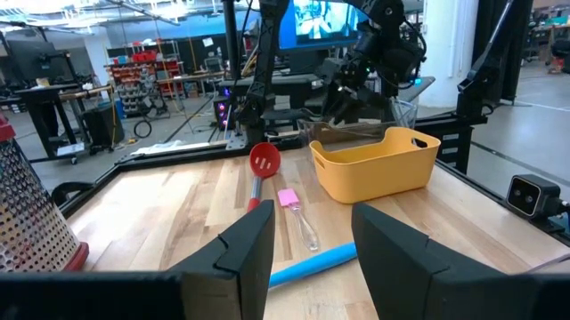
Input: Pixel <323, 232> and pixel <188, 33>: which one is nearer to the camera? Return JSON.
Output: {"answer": "pixel <323, 232>"}
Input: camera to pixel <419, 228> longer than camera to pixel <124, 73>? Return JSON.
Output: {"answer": false}
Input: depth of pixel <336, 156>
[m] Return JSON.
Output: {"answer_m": 0.58}
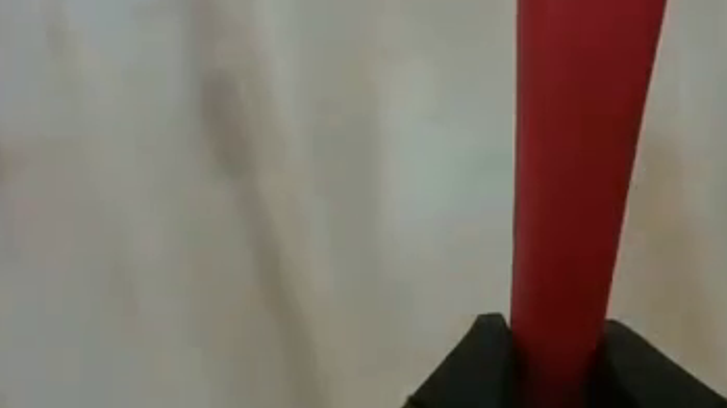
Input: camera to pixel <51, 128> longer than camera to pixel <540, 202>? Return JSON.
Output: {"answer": true}
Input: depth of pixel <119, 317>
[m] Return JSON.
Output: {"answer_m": 0.26}
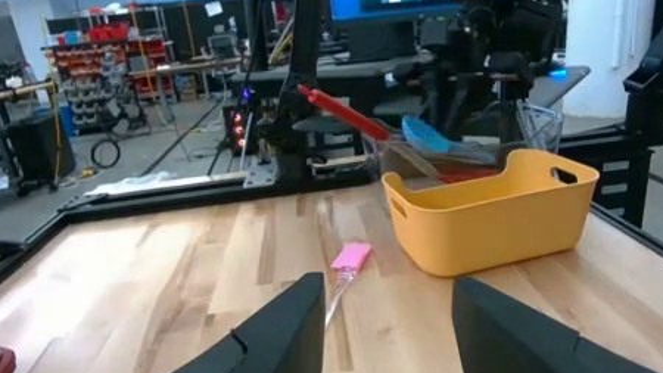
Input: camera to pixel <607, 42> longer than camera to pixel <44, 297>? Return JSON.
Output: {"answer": true}
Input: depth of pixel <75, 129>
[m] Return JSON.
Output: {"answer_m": 4.04}
